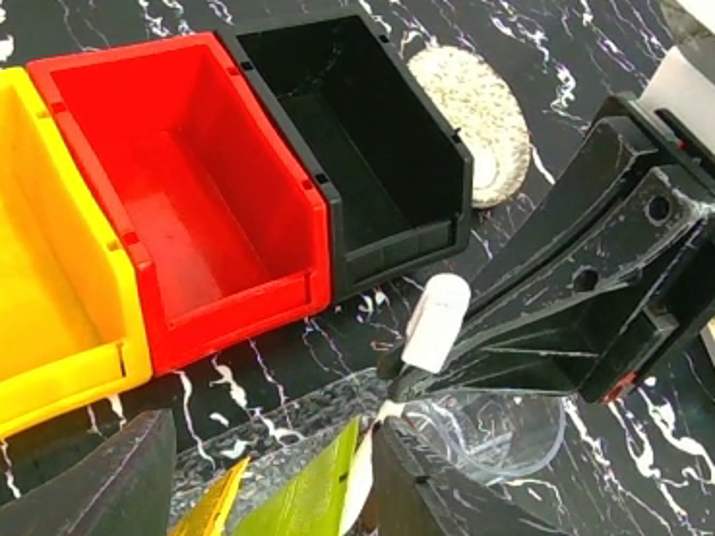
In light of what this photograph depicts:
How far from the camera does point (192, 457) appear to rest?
0.410 m

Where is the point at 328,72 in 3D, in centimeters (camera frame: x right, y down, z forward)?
(-2.3, -14.4, 57.5)

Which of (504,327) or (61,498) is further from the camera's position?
(504,327)

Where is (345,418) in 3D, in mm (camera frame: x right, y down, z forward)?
(-8, 93, 461)

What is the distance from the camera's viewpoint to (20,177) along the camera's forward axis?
1.435ft

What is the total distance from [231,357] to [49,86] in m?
0.185

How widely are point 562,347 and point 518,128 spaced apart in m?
0.389

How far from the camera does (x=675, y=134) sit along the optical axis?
27.1 cm

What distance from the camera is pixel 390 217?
0.556 m

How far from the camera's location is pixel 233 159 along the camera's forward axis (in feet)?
1.587

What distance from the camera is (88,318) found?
0.425 metres

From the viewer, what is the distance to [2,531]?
0.080 metres

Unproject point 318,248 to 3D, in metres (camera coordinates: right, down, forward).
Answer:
(-0.024, -0.011, 0.446)

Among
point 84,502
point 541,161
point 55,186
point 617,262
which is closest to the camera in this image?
point 84,502

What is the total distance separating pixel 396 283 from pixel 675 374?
232mm

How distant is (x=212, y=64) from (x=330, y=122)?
0.433ft

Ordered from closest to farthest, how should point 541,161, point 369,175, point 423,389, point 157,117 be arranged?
point 423,389
point 157,117
point 369,175
point 541,161

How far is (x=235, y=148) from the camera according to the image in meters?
0.478

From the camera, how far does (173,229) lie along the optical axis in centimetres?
48.1

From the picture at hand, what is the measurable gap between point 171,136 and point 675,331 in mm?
355

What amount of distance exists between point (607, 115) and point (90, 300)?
0.283 m

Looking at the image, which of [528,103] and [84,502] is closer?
[84,502]

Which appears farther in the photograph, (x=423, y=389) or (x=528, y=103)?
(x=528, y=103)
